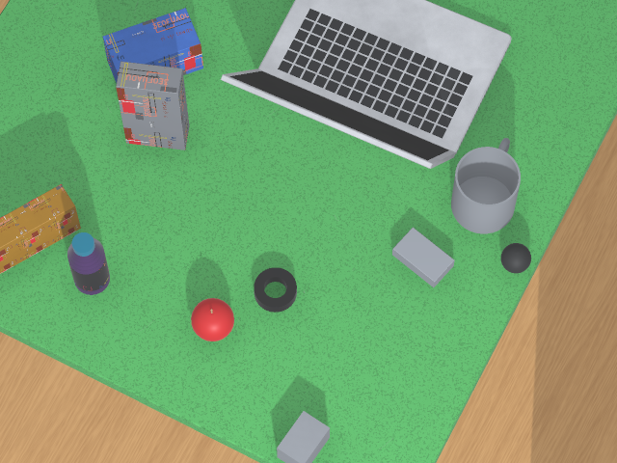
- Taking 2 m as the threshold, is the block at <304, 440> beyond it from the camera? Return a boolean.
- True
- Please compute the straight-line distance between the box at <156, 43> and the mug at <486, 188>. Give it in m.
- 0.5 m.
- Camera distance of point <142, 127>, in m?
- 3.1 m.
